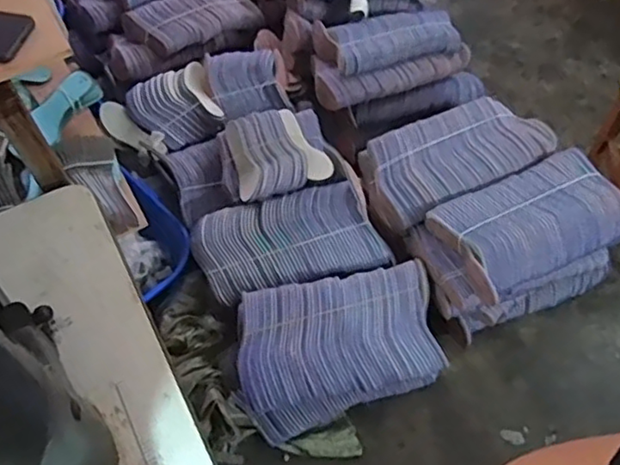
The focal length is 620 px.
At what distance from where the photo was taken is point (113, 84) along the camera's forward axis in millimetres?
1835

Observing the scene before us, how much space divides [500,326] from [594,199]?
38.2 cm

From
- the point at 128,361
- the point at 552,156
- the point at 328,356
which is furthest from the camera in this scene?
the point at 552,156

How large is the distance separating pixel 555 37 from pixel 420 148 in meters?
1.026

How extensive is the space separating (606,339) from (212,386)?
0.954 metres

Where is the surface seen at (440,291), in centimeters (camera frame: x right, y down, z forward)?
(29.1, 13.2, 138.7)

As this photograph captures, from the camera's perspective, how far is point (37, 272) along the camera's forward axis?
31.71 inches

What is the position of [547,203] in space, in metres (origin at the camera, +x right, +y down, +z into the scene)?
(0.501, -0.062, 1.319)

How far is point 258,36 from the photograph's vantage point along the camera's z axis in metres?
1.899

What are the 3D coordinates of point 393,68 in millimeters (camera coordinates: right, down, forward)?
(216, -426, 1609)

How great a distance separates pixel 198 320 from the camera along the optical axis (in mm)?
1411

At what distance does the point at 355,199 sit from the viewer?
1.384 meters

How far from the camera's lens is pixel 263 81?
167.3 cm

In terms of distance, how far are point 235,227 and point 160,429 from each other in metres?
0.764

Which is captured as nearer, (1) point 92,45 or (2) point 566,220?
(2) point 566,220

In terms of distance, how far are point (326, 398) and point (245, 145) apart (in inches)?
24.55

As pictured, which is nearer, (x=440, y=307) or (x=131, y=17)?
(x=440, y=307)

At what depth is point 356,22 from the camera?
5.547 ft

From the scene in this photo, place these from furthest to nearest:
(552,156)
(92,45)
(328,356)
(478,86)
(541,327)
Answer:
(92,45), (478,86), (541,327), (552,156), (328,356)

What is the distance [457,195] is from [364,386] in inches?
18.49

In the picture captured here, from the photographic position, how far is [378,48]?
159.3 cm

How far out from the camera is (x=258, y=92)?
5.433ft
